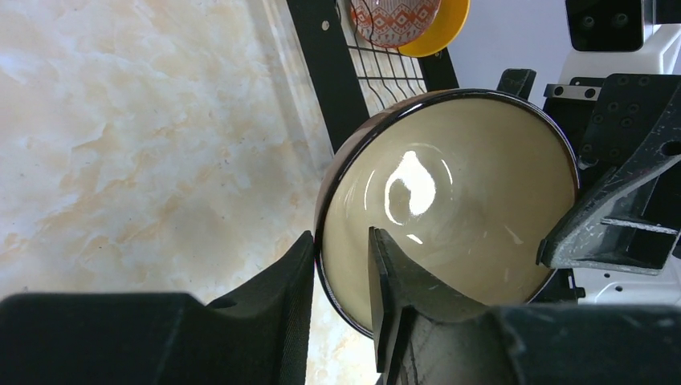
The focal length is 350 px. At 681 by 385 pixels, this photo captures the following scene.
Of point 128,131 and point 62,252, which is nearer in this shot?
point 62,252

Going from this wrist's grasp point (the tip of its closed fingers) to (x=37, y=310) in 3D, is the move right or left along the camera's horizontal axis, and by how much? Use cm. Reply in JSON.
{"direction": "left", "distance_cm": 3.1}

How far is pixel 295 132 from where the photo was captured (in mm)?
342

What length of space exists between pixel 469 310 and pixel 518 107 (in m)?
0.11

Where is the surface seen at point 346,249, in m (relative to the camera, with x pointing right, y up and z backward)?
(0.000, -0.026, -0.162)

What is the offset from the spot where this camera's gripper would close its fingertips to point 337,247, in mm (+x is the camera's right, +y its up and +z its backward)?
(-4, -5, -7)

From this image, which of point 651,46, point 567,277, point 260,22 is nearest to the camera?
point 651,46

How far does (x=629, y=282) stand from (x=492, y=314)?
541 millimetres

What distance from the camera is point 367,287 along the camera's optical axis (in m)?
0.17

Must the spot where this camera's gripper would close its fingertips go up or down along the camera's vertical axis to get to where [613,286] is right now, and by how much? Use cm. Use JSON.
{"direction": "down", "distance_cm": 10.3}

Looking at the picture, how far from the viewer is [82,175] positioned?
0.20 metres

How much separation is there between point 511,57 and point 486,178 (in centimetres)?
61.8

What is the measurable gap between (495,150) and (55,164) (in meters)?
0.24

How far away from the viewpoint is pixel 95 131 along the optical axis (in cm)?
21.1

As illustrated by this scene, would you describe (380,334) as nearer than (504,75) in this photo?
Yes

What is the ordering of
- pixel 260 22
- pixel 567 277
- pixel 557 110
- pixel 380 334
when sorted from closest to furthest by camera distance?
pixel 380 334, pixel 557 110, pixel 260 22, pixel 567 277

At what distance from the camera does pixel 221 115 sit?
281mm

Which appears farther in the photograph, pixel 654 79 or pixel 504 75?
pixel 504 75

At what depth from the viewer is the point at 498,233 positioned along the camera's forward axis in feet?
0.60

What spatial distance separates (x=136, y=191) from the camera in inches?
8.71

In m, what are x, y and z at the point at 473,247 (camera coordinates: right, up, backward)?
(0.069, -0.030, -0.187)

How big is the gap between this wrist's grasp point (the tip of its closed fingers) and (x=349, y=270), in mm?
23

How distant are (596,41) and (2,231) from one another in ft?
1.16

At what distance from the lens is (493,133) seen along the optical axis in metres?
0.16

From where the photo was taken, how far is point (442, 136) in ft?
0.53

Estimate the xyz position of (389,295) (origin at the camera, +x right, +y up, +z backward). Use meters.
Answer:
(0.011, -0.025, -0.085)

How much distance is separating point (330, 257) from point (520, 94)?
18.0cm
